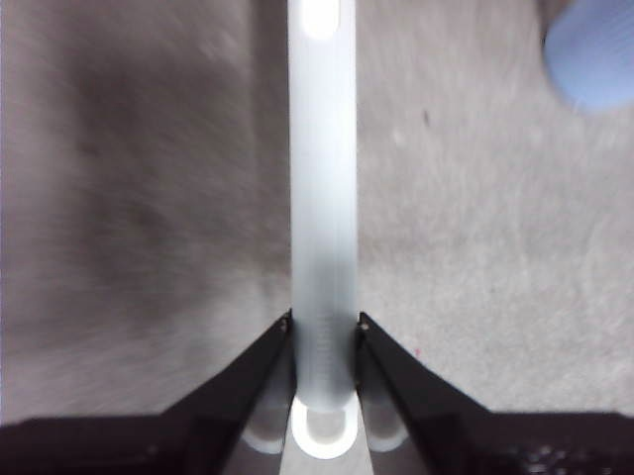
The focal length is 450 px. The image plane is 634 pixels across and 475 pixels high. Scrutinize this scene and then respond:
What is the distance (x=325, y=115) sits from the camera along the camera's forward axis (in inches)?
4.22

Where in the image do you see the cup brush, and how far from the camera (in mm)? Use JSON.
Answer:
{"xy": [322, 189], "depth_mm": 109}

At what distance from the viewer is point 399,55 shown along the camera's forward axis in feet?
0.724

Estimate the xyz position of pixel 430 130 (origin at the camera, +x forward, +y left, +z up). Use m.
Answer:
(0.220, -0.052, 0.053)

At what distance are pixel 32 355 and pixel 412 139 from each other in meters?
0.180

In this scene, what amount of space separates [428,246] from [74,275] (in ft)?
0.487

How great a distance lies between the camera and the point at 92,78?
176 mm

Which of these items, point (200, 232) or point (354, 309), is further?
point (200, 232)

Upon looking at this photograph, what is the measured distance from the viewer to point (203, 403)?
82 millimetres

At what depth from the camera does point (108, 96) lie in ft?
0.581

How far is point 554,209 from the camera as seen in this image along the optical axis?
0.779 ft

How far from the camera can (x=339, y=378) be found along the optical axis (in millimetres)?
116

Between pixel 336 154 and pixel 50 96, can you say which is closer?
pixel 336 154

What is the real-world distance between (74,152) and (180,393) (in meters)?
0.100

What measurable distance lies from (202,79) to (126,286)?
90mm

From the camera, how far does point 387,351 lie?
0.340ft

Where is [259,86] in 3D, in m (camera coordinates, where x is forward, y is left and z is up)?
(0.196, 0.029, 0.066)

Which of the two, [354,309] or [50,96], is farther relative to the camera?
[50,96]
